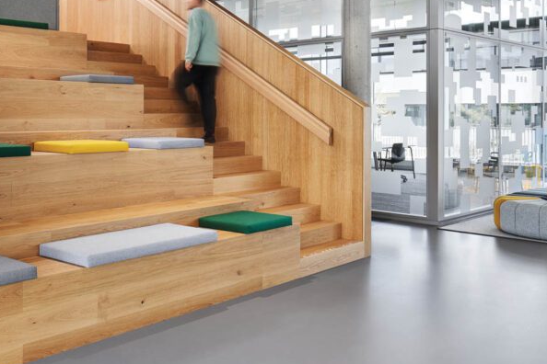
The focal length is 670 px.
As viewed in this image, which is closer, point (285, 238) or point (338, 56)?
point (285, 238)

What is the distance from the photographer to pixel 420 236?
6.90m

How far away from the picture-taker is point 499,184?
8.93 metres

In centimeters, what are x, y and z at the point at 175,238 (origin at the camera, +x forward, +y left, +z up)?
(390, 57, -33)

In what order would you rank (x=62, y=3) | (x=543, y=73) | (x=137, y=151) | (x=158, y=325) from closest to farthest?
(x=158, y=325) < (x=137, y=151) < (x=62, y=3) < (x=543, y=73)

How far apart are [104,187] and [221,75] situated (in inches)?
97.5

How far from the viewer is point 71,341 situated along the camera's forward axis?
3407 mm

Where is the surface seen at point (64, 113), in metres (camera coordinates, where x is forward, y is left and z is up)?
(5.11, 1.63, 0.53)

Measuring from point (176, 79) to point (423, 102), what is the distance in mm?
2974

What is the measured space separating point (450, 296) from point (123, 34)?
4.65m

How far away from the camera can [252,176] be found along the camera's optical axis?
5.87 m

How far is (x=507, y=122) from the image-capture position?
9.09m

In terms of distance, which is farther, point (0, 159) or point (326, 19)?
point (326, 19)

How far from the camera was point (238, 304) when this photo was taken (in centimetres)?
427

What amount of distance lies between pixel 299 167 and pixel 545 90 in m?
5.69

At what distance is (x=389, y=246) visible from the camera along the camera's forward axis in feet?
20.7

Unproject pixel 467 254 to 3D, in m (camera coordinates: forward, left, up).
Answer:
(6.06, -1.65, -0.61)

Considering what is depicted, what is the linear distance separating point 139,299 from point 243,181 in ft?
7.18

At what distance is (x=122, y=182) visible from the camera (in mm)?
4565

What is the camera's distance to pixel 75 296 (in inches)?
134

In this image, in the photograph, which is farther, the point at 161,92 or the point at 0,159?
the point at 161,92

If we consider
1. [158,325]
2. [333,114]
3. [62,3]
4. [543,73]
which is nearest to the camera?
[158,325]

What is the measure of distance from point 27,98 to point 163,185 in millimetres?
1221
